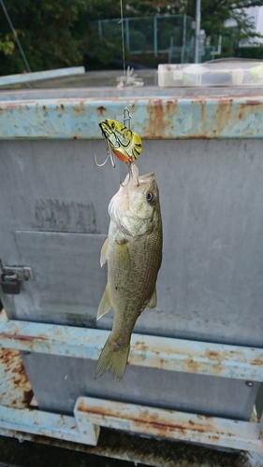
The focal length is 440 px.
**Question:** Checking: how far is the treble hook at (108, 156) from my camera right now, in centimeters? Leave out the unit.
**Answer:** 43.0

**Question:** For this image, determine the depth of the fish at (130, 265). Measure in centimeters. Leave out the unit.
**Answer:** 47.8

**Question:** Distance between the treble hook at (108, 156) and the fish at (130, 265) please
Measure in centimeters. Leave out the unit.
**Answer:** 12.4

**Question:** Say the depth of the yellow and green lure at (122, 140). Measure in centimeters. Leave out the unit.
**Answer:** 38.2

